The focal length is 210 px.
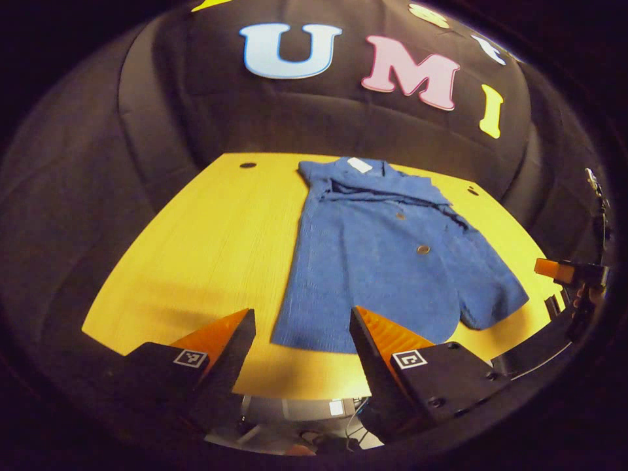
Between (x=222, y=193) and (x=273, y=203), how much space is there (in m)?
0.140

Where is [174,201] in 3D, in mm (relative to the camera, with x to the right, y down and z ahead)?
(-336, -99, 421)

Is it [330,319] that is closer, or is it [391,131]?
[330,319]

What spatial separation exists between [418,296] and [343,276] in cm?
12.2

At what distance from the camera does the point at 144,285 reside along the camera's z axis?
0.238 metres

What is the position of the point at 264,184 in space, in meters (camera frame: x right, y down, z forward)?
(-0.120, -0.142, 0.490)

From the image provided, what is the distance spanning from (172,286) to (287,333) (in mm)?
186

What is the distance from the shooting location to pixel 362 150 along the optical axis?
2.215 feet

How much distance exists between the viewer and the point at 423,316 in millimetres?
245

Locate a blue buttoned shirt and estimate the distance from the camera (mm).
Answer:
(387, 255), 336 mm

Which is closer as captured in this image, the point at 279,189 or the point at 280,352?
the point at 280,352

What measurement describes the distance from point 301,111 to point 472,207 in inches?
25.59

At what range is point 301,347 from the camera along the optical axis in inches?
8.17

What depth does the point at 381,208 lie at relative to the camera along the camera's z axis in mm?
444

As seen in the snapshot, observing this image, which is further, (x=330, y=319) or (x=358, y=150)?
(x=358, y=150)

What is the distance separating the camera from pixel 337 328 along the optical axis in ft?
0.755

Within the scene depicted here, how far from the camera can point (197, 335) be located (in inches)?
3.65

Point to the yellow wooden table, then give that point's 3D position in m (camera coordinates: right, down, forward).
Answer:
(210, 242), at (-0.175, 0.012, 0.325)

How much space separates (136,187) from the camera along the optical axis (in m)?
0.516
